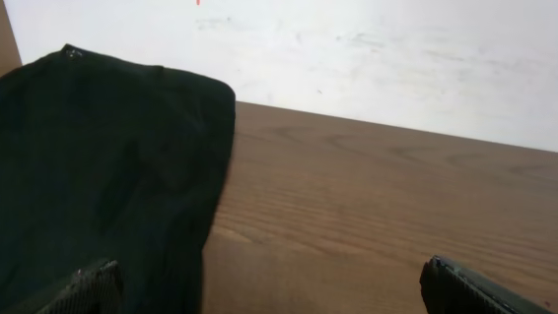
What's the range from the camera to the dark shorts near [85, 171] (centimeters)? Digits only. Answer: 26.9
what depth is point [241, 226] at
Measure in centimeters. Digits only. Answer: 33.6
Tell me if point [504, 14] is nearer to the camera than 31 centimeters. True or false? Answer: false
Between point [432, 64] and point [157, 278], which is at greater depth? Answer: point [432, 64]
